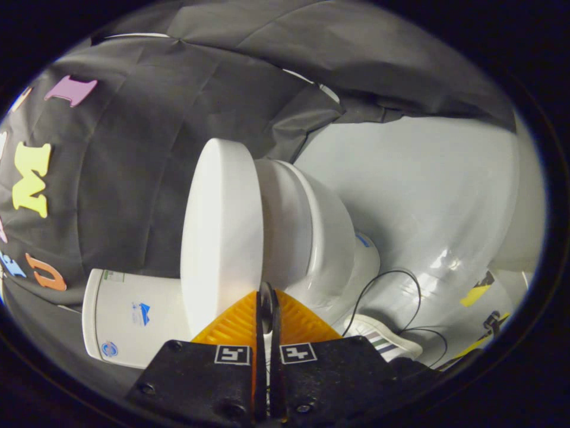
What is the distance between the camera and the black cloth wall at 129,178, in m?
Approximately 0.645 m
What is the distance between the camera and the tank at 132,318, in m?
Approximately 0.292 m
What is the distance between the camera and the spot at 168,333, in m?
Approximately 0.320 m
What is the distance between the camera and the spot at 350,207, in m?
Approximately 0.651 m
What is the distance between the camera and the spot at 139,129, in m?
Approximately 0.568 m
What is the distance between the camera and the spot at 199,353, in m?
Approximately 0.054 m
